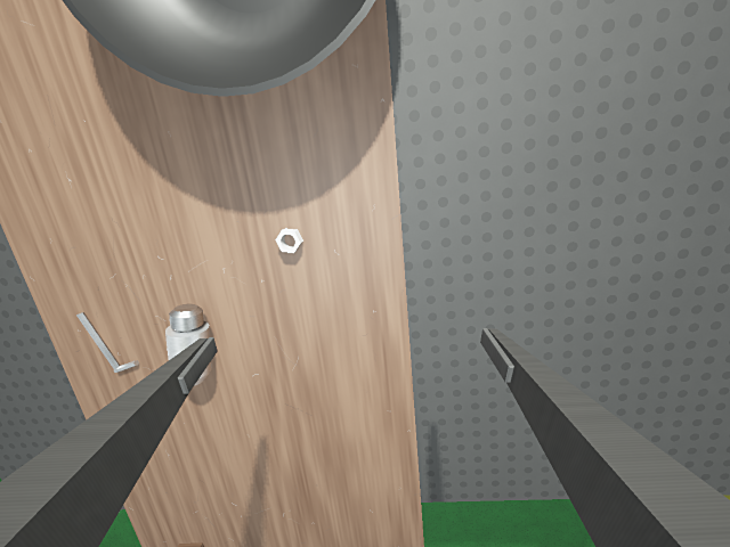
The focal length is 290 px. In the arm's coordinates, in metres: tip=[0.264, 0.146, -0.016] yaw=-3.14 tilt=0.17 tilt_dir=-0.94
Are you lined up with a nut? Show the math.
Nut: at (283, 243)
Where the gripper would land: (364, 284)
Offset right in the image ≈ -0.048 m
Offset up in the image ≈ 0.027 m
Image right, in the arm's axes = (cos(yaw), sin(yaw)) = (cos(-3.14), sin(-3.14)) = (-1.000, -0.002)
Image up, in the arm's axes = (-sin(yaw), cos(yaw)) = (0.002, -1.000)
Move = offset right × image right + offset up × image up = -0.048 × (-1.000, -0.002) + 0.027 × (0.002, -1.000) = (0.048, -0.027) m
Goal = tip + move = (0.264, 0.146) + (0.048, -0.027) = (0.312, 0.119) m
Length of the move = √(0.048² + (-0.027)²) = 0.055 m
Lined up (within 0.02 m)? 0.055 ≥ 0.02, so no
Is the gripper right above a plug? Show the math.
Plug: at (186, 332)
Where the gripper would land: (364, 284)
Offset right in the image ≈ -0.109 m
Offset up in the image ≈ -0.026 m
Image right, in the arm's axes = (cos(yaw), sin(yaw)) = (cos(-3.14), sin(-3.14)) = (-1.000, -0.002)
Image up, in the arm's axes = (-sin(yaw), cos(yaw)) = (0.002, -1.000)
Move = offset right × image right + offset up × image up = -0.109 × (-1.000, -0.002) + (-0.026) × (0.002, -1.000) = (0.109, 0.026) m
Goal = tip + move = (0.264, 0.146) + (0.109, 0.026) = (0.373, 0.172) m
Length of the move = √(0.109² + 0.026²) = 0.112 m
Lined up (within 0.02 m)? 0.112 ≥ 0.02, so no
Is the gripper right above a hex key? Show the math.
Hex key: at (104, 345)
Where the gripper would land: (364, 284)
Offset right in the image ≈ -0.187 m
Offset up in the image ≈ -0.046 m
Image right, in the arm's axes = (cos(yaw), sin(yaw)) = (cos(-3.14), sin(-3.14)) = (-1.000, -0.002)
Image up, in the arm's axes = (-sin(yaw), cos(yaw)) = (0.002, -1.000)
Move = offset right × image right + offset up × image up = -0.187 × (-1.000, -0.002) + (-0.046) × (0.002, -1.000) = (0.187, 0.046) m
Goal = tip + move = (0.264, 0.146) + (0.187, 0.046) = (0.451, 0.192) m
Length of the move = √(0.187² + 0.046²) = 0.193 m
Lined up (within 0.02 m)? 0.193 ≥ 0.02, so no
